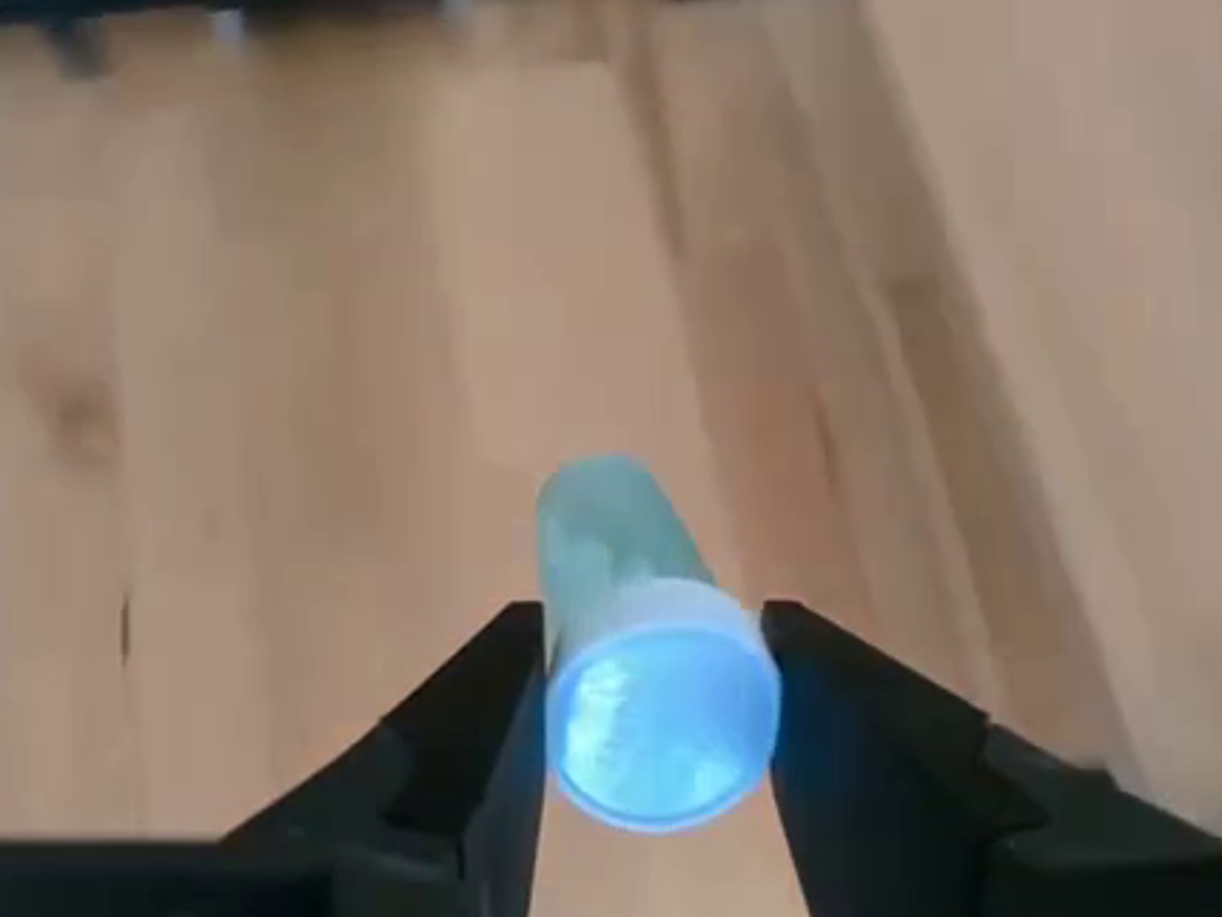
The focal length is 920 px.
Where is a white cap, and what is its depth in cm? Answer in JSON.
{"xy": [662, 693], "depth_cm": 9.4}
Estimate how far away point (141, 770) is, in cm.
33.5
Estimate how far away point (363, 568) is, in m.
0.361
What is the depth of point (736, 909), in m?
0.336
